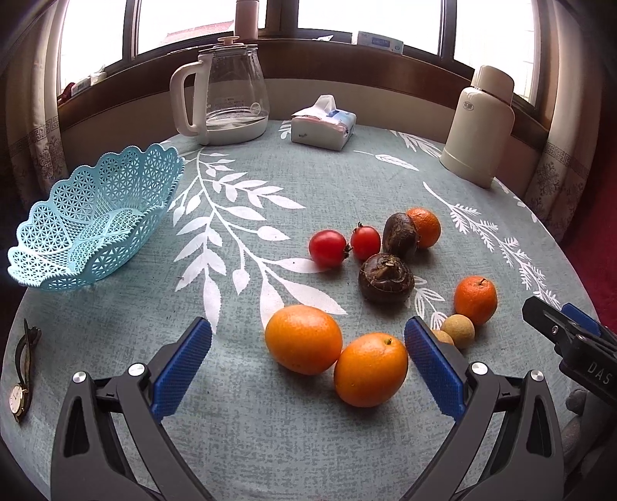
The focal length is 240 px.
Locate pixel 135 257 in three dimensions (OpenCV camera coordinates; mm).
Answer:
(-157, 4, 177)

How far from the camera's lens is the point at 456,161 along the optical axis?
370 mm

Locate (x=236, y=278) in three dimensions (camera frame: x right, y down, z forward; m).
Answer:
(-0.053, 0.019, 0.172)

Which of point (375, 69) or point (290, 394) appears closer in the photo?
point (290, 394)

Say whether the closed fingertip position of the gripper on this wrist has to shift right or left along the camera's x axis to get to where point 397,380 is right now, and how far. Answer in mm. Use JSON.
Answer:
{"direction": "right", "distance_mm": 43}

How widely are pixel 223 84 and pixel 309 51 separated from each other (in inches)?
11.20

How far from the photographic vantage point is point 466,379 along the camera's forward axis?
0.060 m

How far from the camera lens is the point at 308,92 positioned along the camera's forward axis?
1.673 feet

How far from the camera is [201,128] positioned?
344mm

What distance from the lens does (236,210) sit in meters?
0.233

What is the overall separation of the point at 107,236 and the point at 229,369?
0.190 m

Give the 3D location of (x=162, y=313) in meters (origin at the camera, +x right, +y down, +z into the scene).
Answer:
(-0.102, 0.043, 0.142)

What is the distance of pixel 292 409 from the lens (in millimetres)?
107

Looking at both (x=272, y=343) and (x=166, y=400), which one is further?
(x=272, y=343)

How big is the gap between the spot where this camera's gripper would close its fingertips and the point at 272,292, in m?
0.043

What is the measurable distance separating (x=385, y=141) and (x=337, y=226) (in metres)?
0.323

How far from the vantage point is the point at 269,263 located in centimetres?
18.5

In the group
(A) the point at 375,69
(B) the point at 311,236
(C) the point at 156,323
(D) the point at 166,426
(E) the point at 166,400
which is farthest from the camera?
(A) the point at 375,69

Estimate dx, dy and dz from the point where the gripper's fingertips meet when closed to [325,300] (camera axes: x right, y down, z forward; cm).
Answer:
(1.3, -0.1, 3.5)

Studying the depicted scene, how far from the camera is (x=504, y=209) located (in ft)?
0.988

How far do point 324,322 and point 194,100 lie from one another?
413 millimetres

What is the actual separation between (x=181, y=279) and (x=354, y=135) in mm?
434

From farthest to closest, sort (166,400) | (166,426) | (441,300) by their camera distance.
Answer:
(441,300) > (166,426) > (166,400)

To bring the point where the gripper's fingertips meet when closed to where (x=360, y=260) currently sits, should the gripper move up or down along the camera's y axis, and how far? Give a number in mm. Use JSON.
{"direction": "up", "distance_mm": 29}

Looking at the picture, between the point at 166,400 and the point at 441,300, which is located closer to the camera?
the point at 166,400

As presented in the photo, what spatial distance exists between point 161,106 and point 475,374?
785 mm

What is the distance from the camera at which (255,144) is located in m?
0.371
